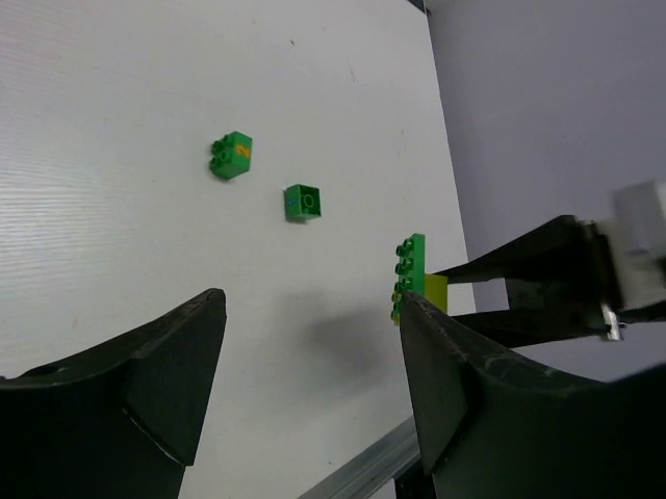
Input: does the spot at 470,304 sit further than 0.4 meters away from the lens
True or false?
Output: true
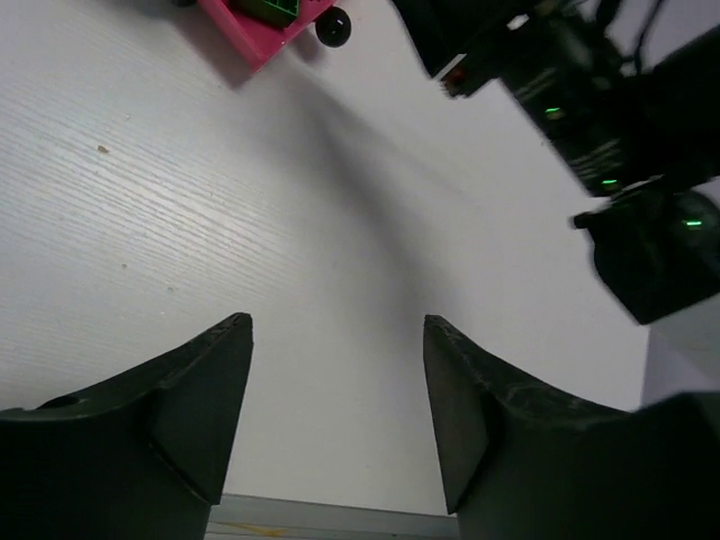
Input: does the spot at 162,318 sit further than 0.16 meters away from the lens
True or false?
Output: true
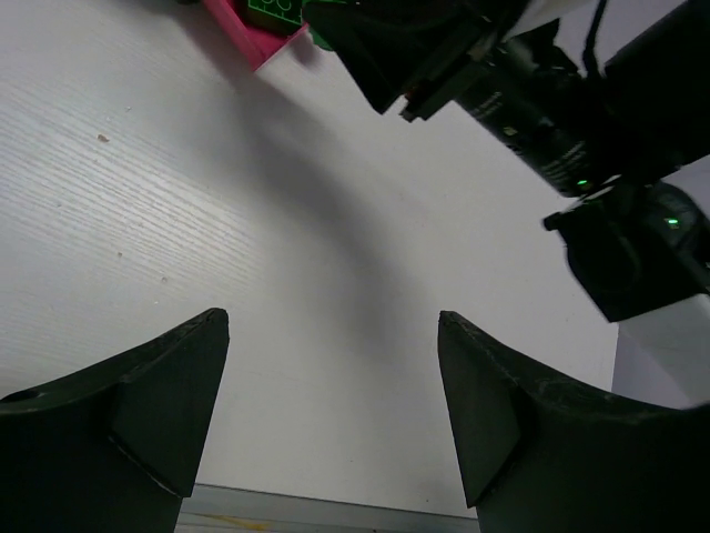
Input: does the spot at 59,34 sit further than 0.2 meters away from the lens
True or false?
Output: true
